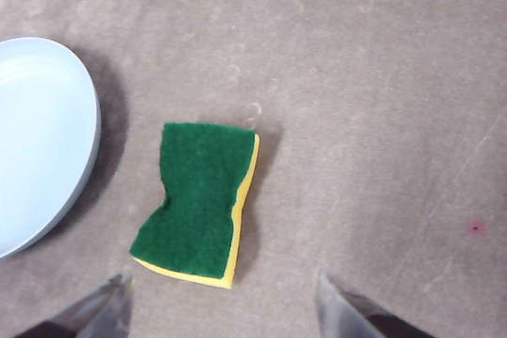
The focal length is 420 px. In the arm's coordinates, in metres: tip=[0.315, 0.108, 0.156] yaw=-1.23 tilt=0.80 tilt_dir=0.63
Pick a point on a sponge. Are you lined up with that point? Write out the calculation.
Sponge: pixel (194, 205)
Spot straight below the gripper: (289, 327)
Offset right in the picture ≈ -0.053 m
Offset up in the picture ≈ 0.074 m
Picture right, in the arm's axes = (cos(yaw), sin(yaw)) = (cos(-1.23), sin(-1.23)) = (0.334, -0.942)
Picture up, in the arm's axes = (-sin(yaw), cos(yaw)) = (0.942, 0.334)
Move = offset right · picture right + offset up · picture up = -0.053 · (0.334, -0.942) + 0.074 · (0.942, 0.334) = (0.052, 0.075) m
Goal = tip + move = (0.315, 0.108) + (0.052, 0.075) = (0.367, 0.183) m
Distance to move = √(0.052² + 0.075²) = 0.091 m
Lined up (within 0.02 m)? 0.091 ≥ 0.02, so no
